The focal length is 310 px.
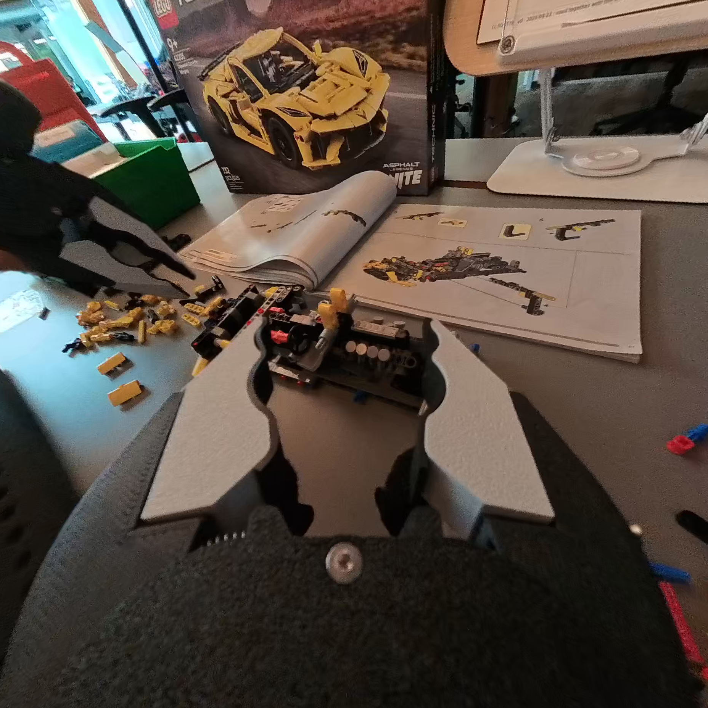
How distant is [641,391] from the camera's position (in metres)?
0.19

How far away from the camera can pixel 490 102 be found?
1.78 meters

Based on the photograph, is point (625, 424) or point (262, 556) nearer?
point (262, 556)

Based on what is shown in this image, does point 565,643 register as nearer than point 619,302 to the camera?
Yes

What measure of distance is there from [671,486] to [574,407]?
53 mm

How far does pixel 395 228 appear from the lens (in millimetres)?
361

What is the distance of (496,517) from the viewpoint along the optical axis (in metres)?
0.06

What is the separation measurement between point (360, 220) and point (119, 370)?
29.3 cm

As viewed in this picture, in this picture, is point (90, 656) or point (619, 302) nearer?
point (90, 656)

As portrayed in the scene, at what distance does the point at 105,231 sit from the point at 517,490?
1.190 ft

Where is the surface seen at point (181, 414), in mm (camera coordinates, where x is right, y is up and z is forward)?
(-47, -16, 82)

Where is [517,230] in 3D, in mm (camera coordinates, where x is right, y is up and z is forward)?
(167, 127, 316)

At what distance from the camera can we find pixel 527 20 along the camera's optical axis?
0.881 ft

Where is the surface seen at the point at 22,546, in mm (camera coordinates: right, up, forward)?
(-193, -112, 177)

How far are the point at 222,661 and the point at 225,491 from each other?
0.03 metres

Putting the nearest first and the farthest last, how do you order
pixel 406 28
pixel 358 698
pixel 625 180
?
pixel 358 698
pixel 406 28
pixel 625 180

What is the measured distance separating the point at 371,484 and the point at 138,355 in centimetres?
27.1

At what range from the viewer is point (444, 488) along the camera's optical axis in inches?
2.67

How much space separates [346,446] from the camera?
201mm

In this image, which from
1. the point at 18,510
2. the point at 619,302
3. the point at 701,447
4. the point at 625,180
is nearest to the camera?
the point at 701,447

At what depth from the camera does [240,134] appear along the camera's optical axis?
46.9 centimetres

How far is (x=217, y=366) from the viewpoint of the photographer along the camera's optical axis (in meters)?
0.10

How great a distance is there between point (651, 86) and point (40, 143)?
358.7 cm
